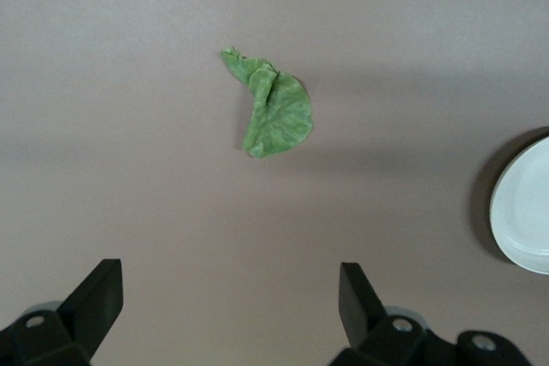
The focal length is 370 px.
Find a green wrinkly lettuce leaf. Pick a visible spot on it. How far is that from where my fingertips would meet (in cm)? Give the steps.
Where the fingertips would meet: pixel (231, 281), depth ≈ 16.4 cm
Green wrinkly lettuce leaf: pixel (280, 125), depth ≈ 46.3 cm
Ahead = object depth - fingertip depth = 46.3 - 16.4 = 29.9 cm
Right of the fingertips ≈ 4.3 cm
Down from the fingertips ≈ -8.2 cm
Total distance = sqrt(ahead^2 + right^2 + down^2) = sqrt(29.9^2 + 4.3^2 + (-8.2)^2) = 31.3 cm
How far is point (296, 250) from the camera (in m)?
0.51
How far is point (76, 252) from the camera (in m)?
0.52
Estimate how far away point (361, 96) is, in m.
0.46
